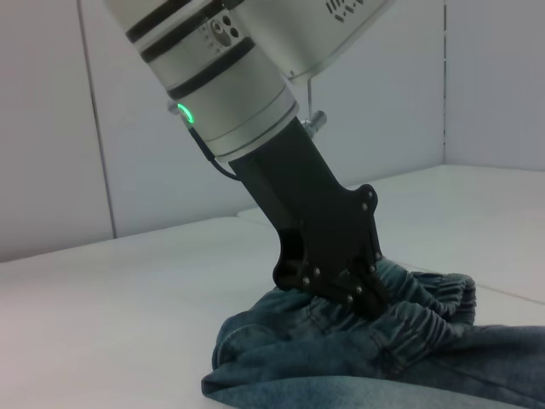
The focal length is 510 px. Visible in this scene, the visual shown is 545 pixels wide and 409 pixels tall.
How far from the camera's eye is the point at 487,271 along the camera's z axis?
1.779 ft

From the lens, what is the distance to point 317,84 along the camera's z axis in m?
0.937

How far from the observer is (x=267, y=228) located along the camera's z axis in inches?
30.77

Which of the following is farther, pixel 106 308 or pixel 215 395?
pixel 106 308

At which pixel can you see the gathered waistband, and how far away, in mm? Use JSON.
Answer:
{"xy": [425, 298], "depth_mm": 383}

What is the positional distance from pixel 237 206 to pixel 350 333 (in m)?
0.573

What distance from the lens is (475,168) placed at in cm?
116.0

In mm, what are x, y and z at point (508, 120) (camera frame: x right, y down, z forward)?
(479, -177, 1082)

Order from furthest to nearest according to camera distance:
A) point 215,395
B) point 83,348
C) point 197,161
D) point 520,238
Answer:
point 197,161
point 520,238
point 83,348
point 215,395

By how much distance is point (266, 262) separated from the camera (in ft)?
2.046

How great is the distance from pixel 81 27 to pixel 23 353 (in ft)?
1.476

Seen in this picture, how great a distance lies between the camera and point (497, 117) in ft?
3.603

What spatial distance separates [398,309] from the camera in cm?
36.0

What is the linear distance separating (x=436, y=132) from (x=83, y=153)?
2.553ft

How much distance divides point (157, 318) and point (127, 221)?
0.350 m

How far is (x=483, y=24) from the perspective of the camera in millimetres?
1069

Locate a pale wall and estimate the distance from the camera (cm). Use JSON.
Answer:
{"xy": [52, 128], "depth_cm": 70.8}

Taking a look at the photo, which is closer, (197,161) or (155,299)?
(155,299)

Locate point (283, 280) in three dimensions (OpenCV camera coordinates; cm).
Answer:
(0.4, 5.1, 34.8)
